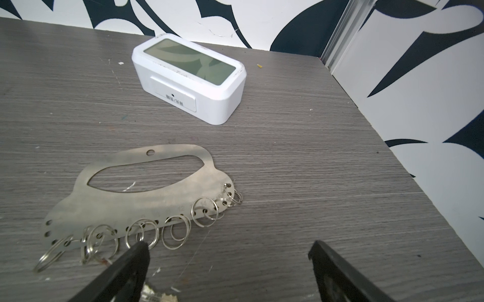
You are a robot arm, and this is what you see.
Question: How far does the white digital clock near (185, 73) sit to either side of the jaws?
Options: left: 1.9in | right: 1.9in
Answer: left: 1.9in

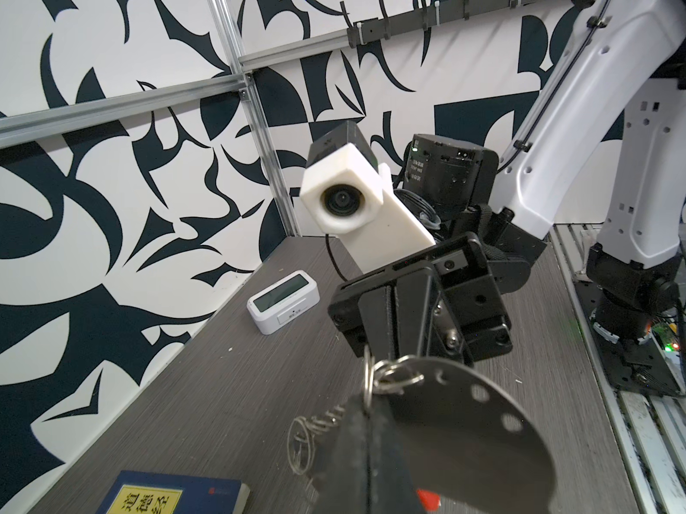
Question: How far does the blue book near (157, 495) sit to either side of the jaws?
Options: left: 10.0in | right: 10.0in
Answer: left: 10.0in

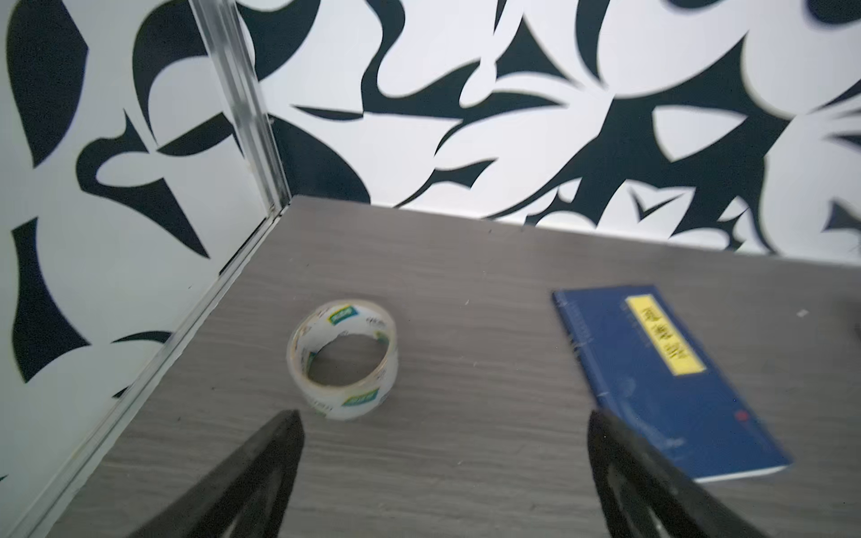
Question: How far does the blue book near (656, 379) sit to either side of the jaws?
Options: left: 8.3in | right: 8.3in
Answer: right: 8.3in

